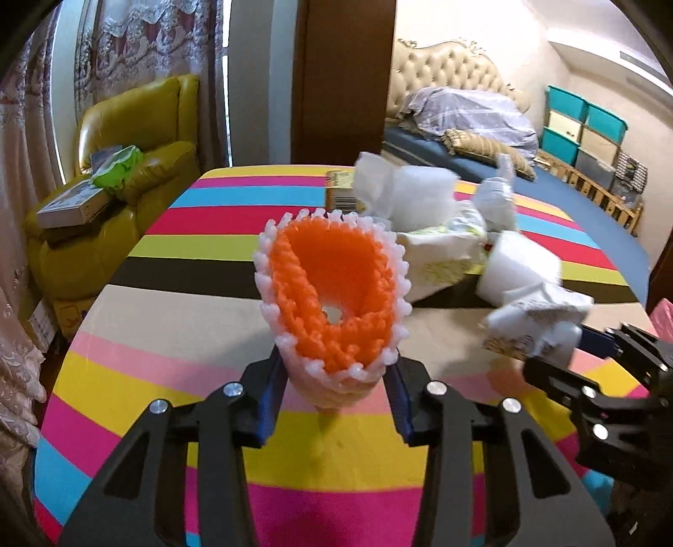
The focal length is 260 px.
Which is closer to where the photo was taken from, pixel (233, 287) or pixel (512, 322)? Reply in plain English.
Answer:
The nearer one is pixel (512, 322).
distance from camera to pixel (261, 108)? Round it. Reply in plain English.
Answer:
Around 117 cm.
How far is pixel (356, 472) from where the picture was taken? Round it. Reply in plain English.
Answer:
11 cm from the camera.
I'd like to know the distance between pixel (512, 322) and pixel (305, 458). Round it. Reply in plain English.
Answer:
Straight line: 14 cm.
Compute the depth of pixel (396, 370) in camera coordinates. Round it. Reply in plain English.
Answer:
That's 9 cm.
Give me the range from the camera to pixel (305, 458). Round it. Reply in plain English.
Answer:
Pixel (305, 458) sits about 12 cm away.
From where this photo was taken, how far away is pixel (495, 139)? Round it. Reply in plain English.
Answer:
About 139 cm.
